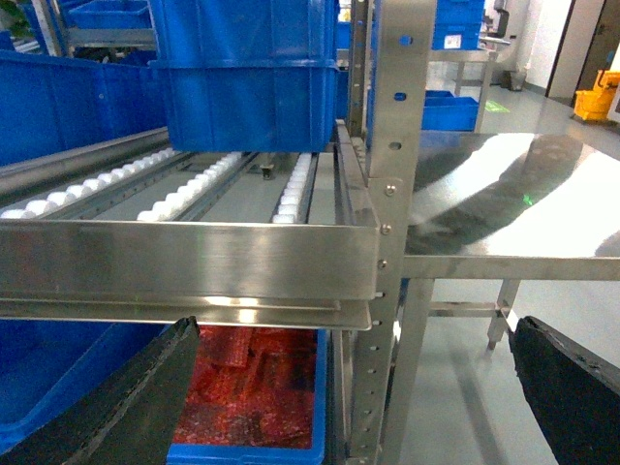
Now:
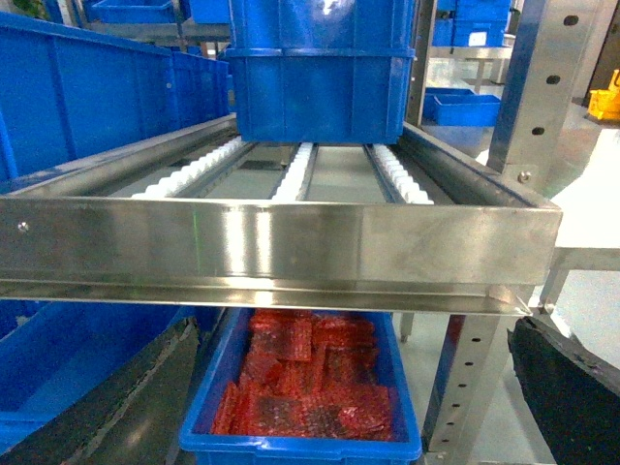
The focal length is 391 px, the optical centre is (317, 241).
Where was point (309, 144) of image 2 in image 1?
[236, 154]
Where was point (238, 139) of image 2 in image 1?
[169, 150]
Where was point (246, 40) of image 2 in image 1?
[169, 51]
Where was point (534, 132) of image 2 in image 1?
[391, 147]
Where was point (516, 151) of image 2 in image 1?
[378, 165]
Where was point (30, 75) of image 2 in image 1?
out of view
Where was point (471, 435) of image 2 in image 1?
[396, 440]
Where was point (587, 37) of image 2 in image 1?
[423, 57]
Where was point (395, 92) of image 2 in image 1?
[317, 102]
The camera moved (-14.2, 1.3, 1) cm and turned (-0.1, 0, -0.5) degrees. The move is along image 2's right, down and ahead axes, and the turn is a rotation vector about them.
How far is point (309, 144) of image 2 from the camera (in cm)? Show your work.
Same point in image 1: (236, 154)
Lens distortion: small
With the camera's turn undone = (236, 154) rotated by (0.1, 0, 0.5) degrees = (237, 153)
Shift in x = 237 − 309 = -72 px
Pixels from centre = 237 − 317 = -80 px
Depth = (focal length × move right − pixels from centre × move ahead) / shift = (391 × (-14.2) − (-80) × 1) / (-72) = (-5552.2 − (-80)) / (-72) = -5472.2 / (-72) = 76.0 cm
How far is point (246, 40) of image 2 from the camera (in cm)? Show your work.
Same point in image 1: (169, 51)
Lens distortion: small
With the camera's turn undone = (169, 51) rotated by (0.1, 0, 0.5) degrees = (171, 49)
Shift in x = 171 − 246 = -75 px
Pixels from centre = 171 − 317 = -146 px
Depth = (focal length × move right − pixels from centre × move ahead) / shift = (391 × (-14.2) − (-146) × 1) / (-75) = (-5552.2 − (-146)) / (-75) = -5406.2 / (-75) = 72.1 cm
